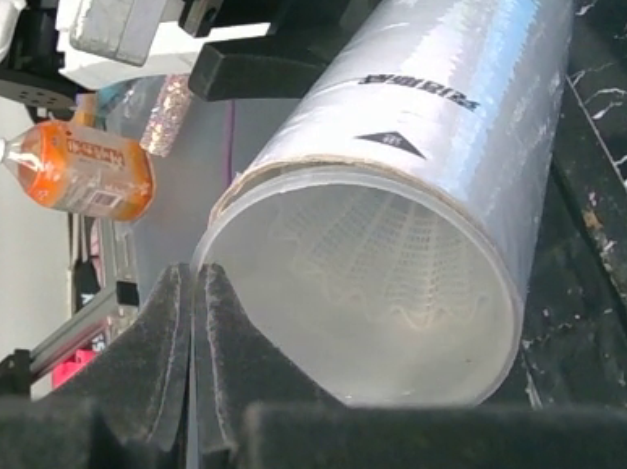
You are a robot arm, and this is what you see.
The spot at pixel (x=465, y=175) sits 13.8 centimetres from the camera.
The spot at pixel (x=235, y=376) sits 8.6 centimetres from the camera.
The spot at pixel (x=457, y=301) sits 14.5 centimetres from the camera.
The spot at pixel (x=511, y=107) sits 17.2 centimetres from the camera.
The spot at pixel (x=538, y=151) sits 17.8 centimetres from the camera.
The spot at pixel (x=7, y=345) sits 221.3 centimetres from the camera.
